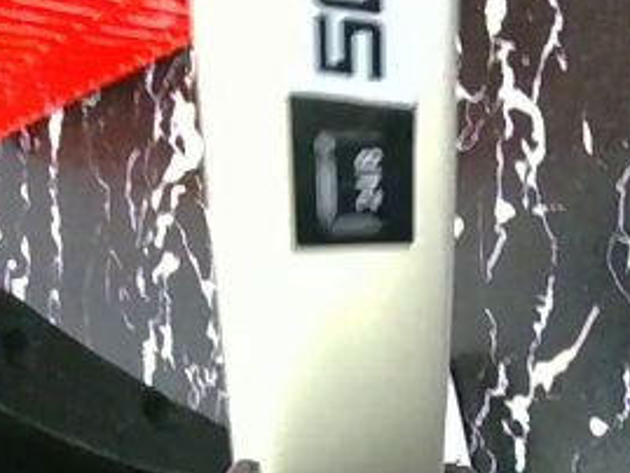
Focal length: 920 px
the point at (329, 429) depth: 12.0 cm
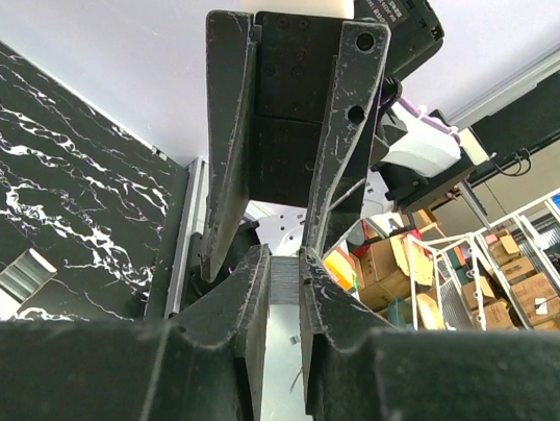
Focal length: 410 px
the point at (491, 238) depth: 360.1 cm
